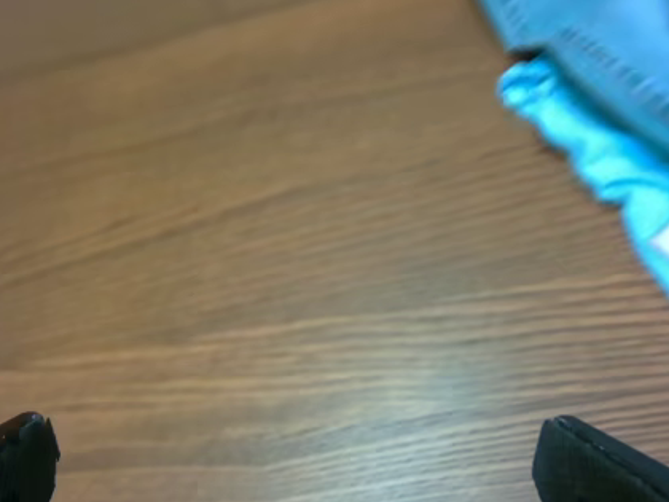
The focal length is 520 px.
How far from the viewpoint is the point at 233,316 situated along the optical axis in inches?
14.48

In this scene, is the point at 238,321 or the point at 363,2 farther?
the point at 363,2

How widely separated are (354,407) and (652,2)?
36.5 cm

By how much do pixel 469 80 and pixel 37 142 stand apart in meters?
0.429

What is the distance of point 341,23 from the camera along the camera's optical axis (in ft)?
1.709

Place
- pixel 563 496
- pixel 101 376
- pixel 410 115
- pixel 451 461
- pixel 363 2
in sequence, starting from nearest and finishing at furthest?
1. pixel 563 496
2. pixel 451 461
3. pixel 101 376
4. pixel 410 115
5. pixel 363 2

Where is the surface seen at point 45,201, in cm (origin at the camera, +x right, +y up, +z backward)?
(-27.2, 4.7, -46.6)

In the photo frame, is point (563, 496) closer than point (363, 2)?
Yes

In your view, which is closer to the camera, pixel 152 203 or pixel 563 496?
pixel 563 496

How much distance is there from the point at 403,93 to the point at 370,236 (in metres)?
0.149

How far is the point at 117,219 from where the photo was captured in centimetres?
43.8

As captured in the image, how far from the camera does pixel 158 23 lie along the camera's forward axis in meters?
0.557

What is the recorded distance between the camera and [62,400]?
35.5 centimetres

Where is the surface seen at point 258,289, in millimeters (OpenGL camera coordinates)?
(-56, -28, -376)

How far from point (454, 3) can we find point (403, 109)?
0.143 meters

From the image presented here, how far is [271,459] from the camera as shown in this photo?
12.26 inches

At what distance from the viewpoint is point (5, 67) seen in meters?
0.580

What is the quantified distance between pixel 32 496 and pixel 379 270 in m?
0.297

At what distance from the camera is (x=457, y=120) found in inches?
16.77

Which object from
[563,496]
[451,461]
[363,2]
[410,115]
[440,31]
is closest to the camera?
[563,496]

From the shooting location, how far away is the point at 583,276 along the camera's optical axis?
340 millimetres

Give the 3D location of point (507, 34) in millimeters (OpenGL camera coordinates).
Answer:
(147, 185, -453)

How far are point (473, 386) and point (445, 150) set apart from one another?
18.7cm
